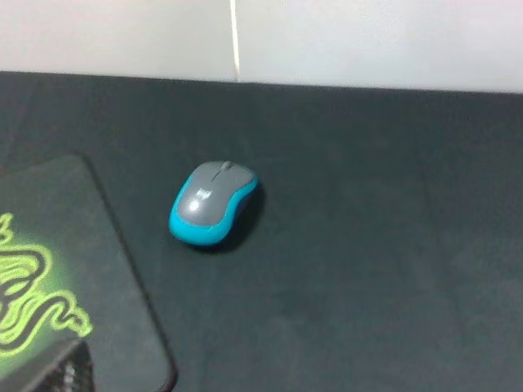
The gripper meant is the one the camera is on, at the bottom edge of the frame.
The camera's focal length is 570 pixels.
**Within 2 inches, is the end effector aimed at the mouse? Yes or no?**
No.

**How much more must the gripper move forward for its fingers to be level with the mouse?**
14.4 inches.

